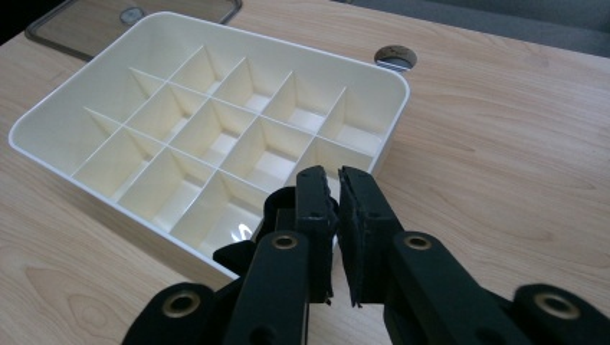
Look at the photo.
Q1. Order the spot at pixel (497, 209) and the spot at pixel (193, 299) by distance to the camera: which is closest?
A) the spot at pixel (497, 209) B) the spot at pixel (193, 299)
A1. B)

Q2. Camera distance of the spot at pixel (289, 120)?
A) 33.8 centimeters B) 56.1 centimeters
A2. A)

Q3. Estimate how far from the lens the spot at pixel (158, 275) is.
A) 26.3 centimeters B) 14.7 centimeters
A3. A)

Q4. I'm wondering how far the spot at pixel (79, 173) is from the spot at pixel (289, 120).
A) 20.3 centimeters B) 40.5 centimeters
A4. A)

